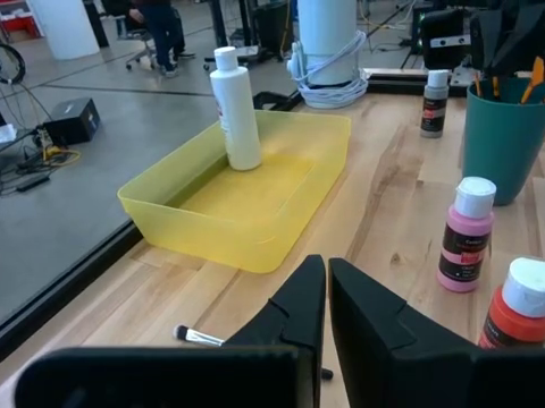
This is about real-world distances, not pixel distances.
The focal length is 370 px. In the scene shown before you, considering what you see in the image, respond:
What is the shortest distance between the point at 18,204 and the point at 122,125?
3.185 feet

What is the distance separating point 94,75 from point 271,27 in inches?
75.97

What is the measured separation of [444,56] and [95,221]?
1.894 metres

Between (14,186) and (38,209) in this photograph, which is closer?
(38,209)

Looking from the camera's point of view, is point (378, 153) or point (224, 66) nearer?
point (224, 66)

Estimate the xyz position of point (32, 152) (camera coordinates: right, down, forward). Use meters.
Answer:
(-1.742, -0.375, 2.749)

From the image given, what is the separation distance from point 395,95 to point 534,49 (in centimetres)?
39.3

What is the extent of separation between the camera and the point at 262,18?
3618 millimetres

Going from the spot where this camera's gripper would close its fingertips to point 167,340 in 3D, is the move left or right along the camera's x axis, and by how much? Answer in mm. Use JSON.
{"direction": "left", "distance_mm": 103}

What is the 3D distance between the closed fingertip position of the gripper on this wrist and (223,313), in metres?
0.240

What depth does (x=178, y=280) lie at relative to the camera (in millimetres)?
369

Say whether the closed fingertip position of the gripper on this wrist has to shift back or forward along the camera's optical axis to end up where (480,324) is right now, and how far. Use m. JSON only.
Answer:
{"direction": "forward", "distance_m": 0.173}

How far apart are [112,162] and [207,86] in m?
1.230

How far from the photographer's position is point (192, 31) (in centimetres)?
467.9

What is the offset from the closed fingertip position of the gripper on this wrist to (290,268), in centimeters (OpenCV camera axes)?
(0.2, 4.4, 25.7)

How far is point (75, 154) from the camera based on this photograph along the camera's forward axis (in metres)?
2.596

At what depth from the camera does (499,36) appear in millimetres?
324

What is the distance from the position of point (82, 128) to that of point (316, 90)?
2590 mm

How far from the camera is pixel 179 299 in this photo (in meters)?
0.348

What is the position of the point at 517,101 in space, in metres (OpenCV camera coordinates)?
(0.260, -0.109, 0.375)

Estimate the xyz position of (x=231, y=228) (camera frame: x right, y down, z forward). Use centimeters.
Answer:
(-3.7, 2.2, 33.4)

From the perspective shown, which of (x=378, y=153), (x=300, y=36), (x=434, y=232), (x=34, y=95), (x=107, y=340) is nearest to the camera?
(x=107, y=340)

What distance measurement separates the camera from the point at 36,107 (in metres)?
3.349

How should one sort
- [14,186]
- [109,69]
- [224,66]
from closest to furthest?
[224,66] < [14,186] < [109,69]

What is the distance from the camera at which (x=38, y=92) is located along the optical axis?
12.546 feet

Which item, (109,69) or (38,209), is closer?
(38,209)

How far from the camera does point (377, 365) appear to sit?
6.3cm
